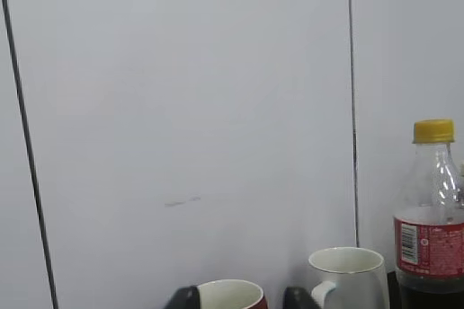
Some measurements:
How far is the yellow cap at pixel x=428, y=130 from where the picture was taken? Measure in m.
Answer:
0.356
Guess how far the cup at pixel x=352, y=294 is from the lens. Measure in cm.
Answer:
44.5
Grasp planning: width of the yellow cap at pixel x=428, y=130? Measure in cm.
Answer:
1.8
